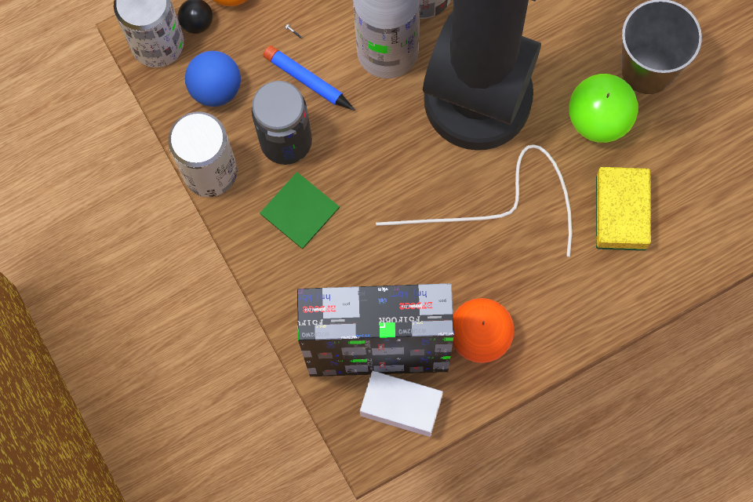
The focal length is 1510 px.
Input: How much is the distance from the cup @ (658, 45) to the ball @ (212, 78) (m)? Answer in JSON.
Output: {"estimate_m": 0.54}
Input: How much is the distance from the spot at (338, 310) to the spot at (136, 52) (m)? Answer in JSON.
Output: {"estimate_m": 0.47}
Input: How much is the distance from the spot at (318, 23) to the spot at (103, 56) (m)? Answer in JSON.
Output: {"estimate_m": 0.92}
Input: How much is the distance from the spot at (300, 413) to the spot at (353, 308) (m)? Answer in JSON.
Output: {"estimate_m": 0.98}
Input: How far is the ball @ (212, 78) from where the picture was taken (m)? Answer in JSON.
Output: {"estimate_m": 1.78}
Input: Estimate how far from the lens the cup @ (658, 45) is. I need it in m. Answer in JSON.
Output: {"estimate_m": 1.83}
